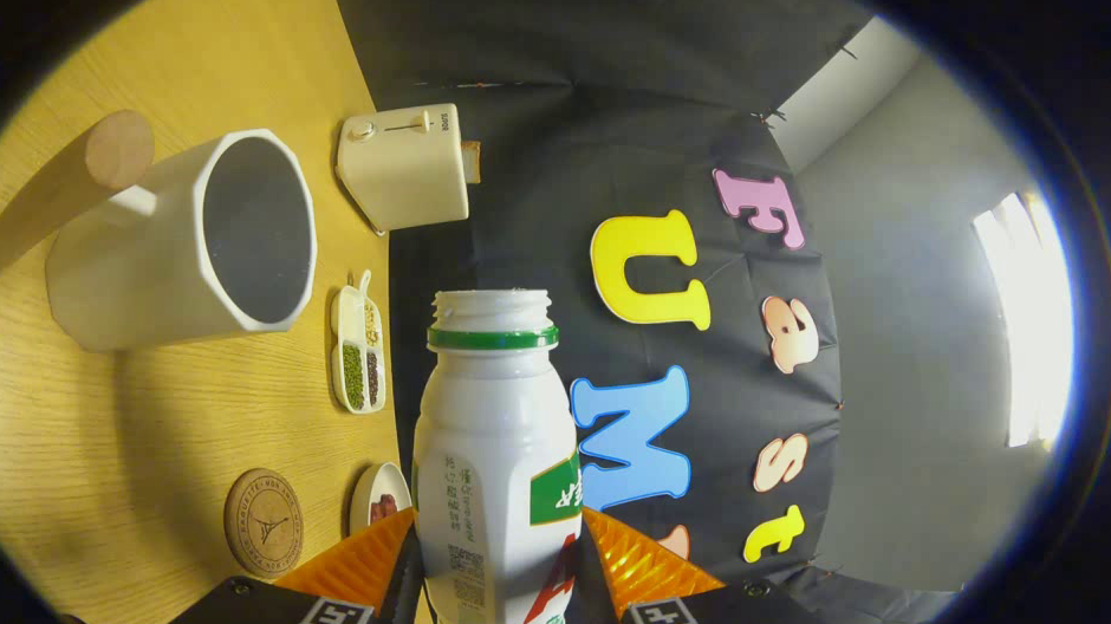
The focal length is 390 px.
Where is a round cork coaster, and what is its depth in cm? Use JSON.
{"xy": [264, 522], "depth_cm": 22.5}
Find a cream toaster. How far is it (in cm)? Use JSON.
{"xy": [403, 167], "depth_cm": 43.1}
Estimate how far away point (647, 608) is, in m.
0.066
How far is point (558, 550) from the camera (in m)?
0.105
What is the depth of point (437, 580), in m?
0.110
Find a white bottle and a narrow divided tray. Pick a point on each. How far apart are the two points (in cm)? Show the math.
White bottle: pixel (495, 474), depth ≈ 9.4 cm
Narrow divided tray: pixel (358, 350), depth ≈ 47.2 cm
Offset across the image ≈ 18.9 cm
Depth offset = 47.2 − 9.4 = 37.8 cm
Total distance = √(offset across the image² + depth offset²) = √(18.9² + 37.8²) = 42.3 cm
